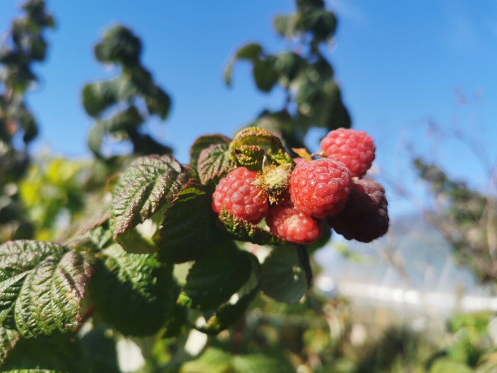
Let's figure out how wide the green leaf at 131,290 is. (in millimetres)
32 millimetres
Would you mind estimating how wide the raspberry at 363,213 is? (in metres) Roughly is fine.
0.02 metres
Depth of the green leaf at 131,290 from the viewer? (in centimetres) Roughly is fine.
18 centimetres
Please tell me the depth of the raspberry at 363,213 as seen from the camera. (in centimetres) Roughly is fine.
17 centimetres
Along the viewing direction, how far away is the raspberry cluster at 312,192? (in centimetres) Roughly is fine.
16 centimetres
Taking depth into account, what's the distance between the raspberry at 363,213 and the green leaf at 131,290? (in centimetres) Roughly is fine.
8 centimetres
